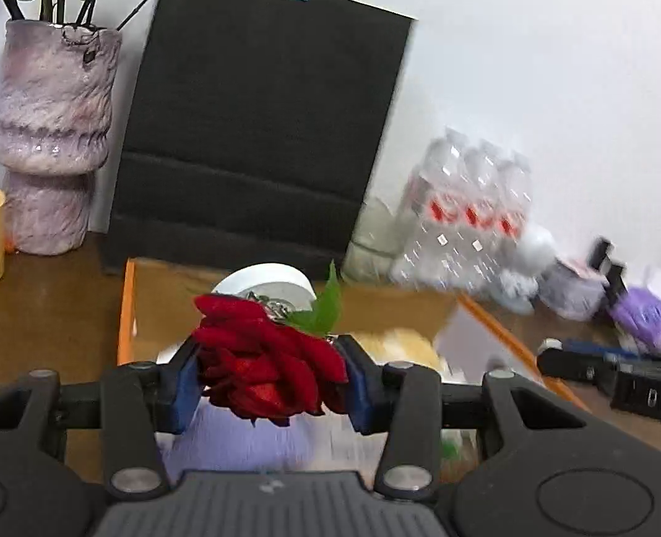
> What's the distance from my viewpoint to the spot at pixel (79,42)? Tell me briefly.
The spot at pixel (79,42) sits about 334 millimeters away.
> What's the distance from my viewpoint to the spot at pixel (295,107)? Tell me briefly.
The spot at pixel (295,107) sits about 433 millimeters away.
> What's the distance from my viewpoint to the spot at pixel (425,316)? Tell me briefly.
The spot at pixel (425,316) sits about 465 millimeters away.
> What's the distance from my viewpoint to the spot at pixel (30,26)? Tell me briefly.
The spot at pixel (30,26) sits about 307 millimeters away.
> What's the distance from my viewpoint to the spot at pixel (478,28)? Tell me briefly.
The spot at pixel (478,28) sits about 553 millimeters away.
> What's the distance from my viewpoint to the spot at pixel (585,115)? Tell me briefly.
The spot at pixel (585,115) sits about 663 millimeters away.
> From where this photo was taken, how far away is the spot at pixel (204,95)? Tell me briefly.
Roughly 404 millimeters.
